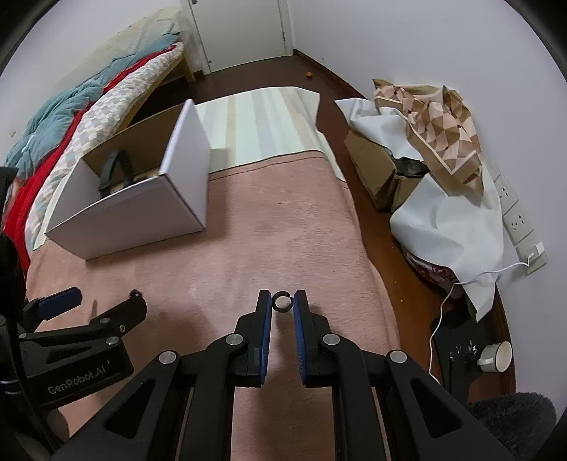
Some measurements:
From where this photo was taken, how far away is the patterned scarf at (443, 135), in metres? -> About 0.402 metres
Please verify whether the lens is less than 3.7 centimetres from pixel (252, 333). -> No
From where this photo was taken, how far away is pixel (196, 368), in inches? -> About 2.5 inches
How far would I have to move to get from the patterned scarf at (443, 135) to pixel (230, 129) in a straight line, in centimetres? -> About 52.8 centimetres
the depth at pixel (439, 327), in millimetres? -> About 448 millimetres
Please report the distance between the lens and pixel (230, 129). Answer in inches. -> About 9.6 inches
